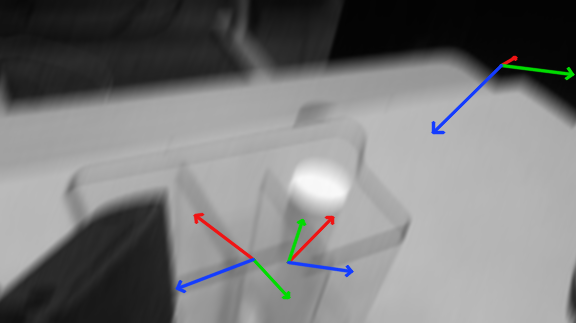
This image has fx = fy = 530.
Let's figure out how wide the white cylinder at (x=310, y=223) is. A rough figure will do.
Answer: I'd put it at 2 centimetres.
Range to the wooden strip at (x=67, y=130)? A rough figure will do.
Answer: About 39 centimetres.
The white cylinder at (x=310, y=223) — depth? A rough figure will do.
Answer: Roughly 24 centimetres.
